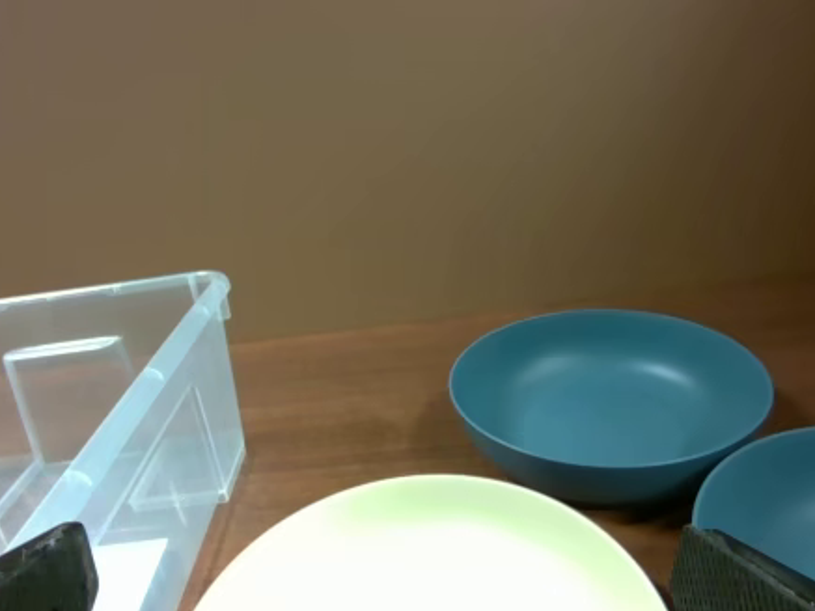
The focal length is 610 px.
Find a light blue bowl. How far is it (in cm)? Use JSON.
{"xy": [610, 399], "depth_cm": 44.6}
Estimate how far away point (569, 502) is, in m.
0.356
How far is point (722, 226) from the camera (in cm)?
59.7
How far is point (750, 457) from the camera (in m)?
0.304
